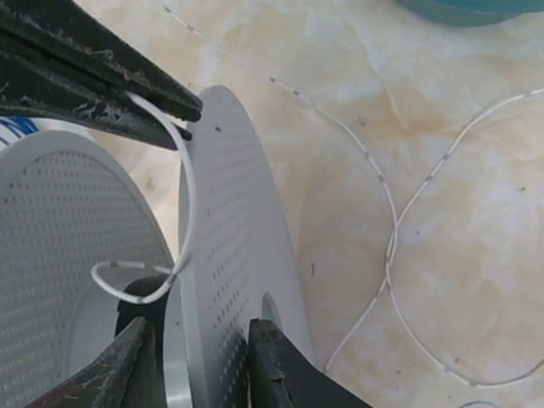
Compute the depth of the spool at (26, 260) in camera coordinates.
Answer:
~6.1 in.
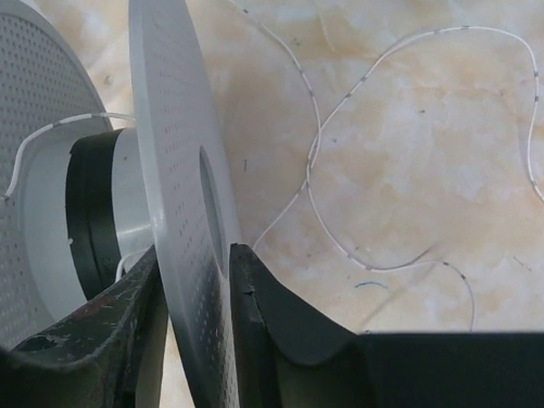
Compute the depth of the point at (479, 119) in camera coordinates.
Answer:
~11.5 in.
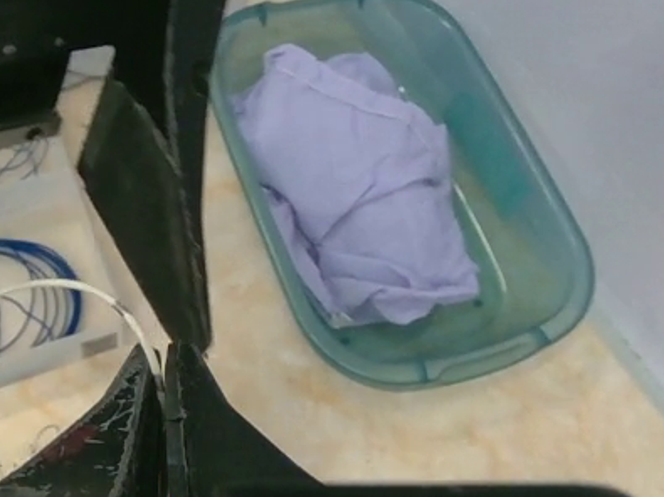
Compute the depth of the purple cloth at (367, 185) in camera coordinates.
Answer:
~23.4 in.
